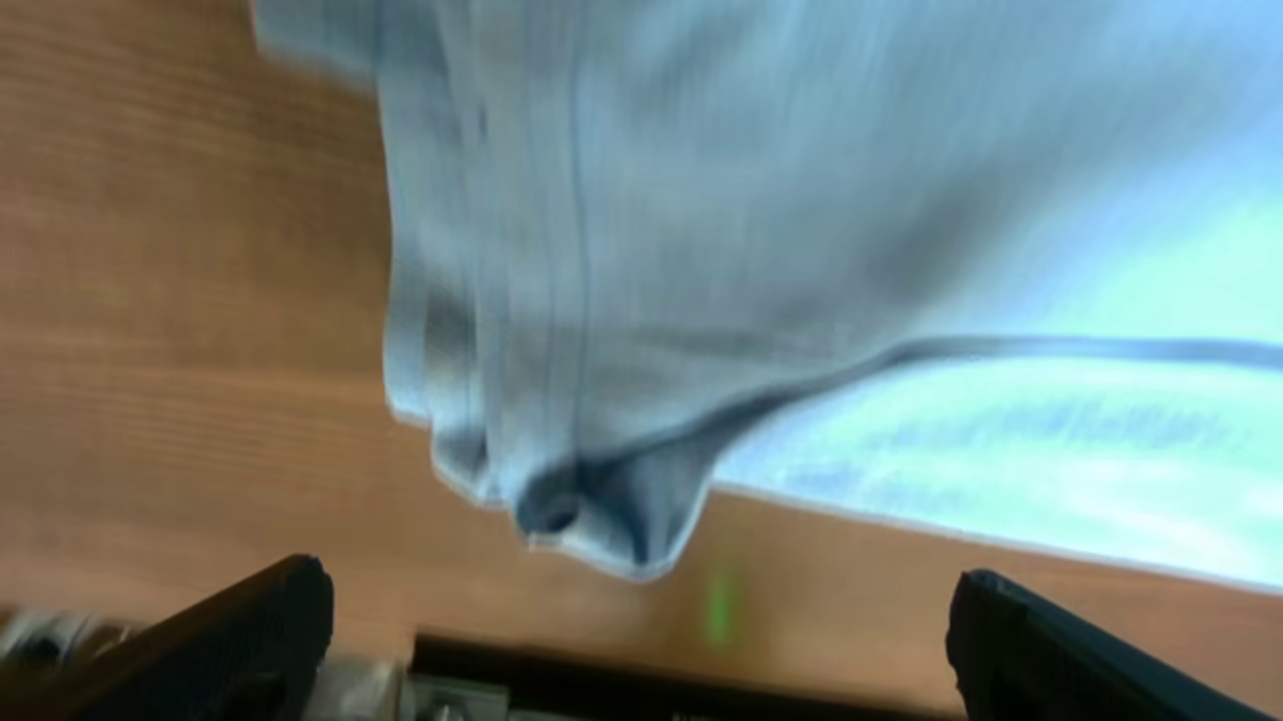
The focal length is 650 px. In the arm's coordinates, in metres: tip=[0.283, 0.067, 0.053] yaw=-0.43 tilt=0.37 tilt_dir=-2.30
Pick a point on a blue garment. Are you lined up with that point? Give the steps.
Blue garment: at (754, 203)
Where the gripper would land: (675, 302)
Offset right in the image ≈ 0.013 m
Offset up in the image ≈ 0.026 m
Image right, in the arm's axes = (cos(yaw), sin(yaw)) = (cos(-0.43), sin(-0.43)) = (0.909, -0.417)
Image up, in the arm's axes = (-sin(yaw), cos(yaw)) = (0.417, 0.909)
Move = offset right * image right + offset up * image up = 0.013 * (0.909, -0.417) + 0.026 * (0.417, 0.909) = (0.023, 0.018) m
Target = tip + move = (0.283, 0.067) + (0.023, 0.018) = (0.306, 0.085) m
Distance to move = sqrt(0.023^2 + 0.018^2) = 0.029 m
Lined up (within 0.02 m)? 0.029 >= 0.02, so no
